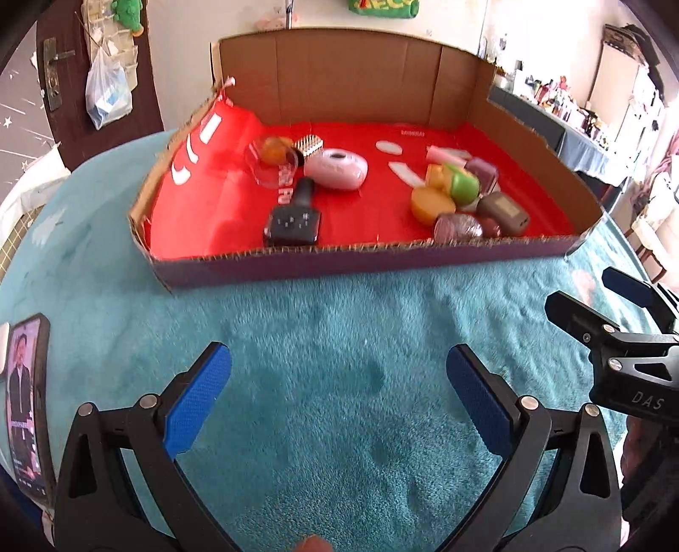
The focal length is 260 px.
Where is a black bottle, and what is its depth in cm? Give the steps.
Pixel: (293, 218)
Endpoints: (271, 212), (320, 212)
Apparent span = 320 - 271 = 49 px
True span ≈ 3.2 cm
Depth = focal length * true span / apparent span = 260 * 3.2 / 49 = 17.0 cm
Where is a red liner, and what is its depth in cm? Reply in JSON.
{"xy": [203, 212], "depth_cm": 16.6}
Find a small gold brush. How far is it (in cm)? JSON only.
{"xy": [309, 145], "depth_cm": 22.3}
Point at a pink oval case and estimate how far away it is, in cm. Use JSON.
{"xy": [335, 169], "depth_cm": 19.6}
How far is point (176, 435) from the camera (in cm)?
5.7
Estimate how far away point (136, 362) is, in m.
0.12
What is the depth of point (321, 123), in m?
0.31
